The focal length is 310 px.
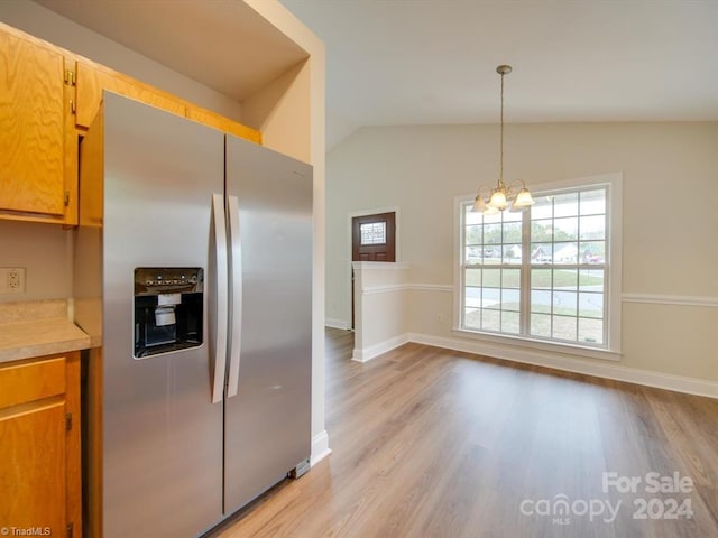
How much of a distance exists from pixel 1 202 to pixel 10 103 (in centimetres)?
39

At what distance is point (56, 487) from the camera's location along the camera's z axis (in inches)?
43.0

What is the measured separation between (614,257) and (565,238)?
50cm

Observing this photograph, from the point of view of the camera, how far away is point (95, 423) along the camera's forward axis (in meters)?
1.09

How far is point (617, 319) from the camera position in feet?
10.8

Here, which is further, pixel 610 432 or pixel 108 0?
pixel 610 432

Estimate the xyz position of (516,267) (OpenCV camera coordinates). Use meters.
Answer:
(2.04, -0.02, 3.96)

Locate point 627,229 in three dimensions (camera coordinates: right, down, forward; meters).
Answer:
(2.81, -0.42, 3.21)

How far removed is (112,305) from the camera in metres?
1.05

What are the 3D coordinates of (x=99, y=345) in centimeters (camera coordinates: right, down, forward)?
(-91, 27, 108)

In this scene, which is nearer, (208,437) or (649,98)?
(208,437)

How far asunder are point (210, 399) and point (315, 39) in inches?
81.5

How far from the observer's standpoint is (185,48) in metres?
1.76

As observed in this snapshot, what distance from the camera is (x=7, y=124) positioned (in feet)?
3.91

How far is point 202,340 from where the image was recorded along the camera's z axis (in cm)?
127

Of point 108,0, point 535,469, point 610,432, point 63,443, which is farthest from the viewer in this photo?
point 610,432

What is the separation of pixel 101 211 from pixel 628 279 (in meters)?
4.31

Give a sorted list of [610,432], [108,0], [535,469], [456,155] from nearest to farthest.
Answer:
[108,0] → [535,469] → [610,432] → [456,155]

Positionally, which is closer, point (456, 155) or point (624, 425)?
point (624, 425)

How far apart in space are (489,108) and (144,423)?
4.01 metres

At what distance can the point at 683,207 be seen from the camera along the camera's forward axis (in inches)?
116

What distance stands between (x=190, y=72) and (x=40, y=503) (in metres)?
2.26

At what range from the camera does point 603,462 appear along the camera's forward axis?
1.92 m
